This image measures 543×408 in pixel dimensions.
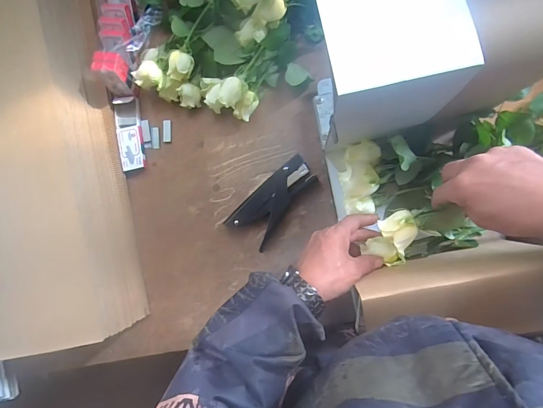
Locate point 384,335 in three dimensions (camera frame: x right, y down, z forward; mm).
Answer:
(96, 112, 286)

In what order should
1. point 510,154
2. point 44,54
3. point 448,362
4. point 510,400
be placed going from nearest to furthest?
point 510,400, point 448,362, point 510,154, point 44,54

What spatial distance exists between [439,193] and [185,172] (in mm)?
373

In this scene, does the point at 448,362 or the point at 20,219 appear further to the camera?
the point at 20,219

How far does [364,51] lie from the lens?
0.975 feet

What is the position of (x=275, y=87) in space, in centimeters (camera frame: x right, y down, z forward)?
(0.6, -18.3, 53.0)

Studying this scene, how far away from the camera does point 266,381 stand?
0.313 meters

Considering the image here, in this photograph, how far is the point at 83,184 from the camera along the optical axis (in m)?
0.492

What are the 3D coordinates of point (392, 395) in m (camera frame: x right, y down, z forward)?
(0.080, 0.126, 0.220)

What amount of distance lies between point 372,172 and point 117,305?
0.410 meters

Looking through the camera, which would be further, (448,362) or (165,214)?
(165,214)

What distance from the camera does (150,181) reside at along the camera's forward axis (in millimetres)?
554

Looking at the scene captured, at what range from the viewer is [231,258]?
534 millimetres

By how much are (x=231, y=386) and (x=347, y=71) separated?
0.301m

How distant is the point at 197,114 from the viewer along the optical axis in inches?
21.23

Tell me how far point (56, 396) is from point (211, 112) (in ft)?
5.192

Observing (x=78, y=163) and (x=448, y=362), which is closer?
(x=448, y=362)

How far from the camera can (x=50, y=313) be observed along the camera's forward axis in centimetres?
47.2

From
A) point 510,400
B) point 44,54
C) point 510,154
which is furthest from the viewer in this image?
point 44,54

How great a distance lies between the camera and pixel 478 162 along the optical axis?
322mm

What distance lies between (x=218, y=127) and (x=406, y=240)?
1.075 ft

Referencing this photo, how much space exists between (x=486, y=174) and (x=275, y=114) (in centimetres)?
31.1

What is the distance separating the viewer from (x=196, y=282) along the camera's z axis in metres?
0.539
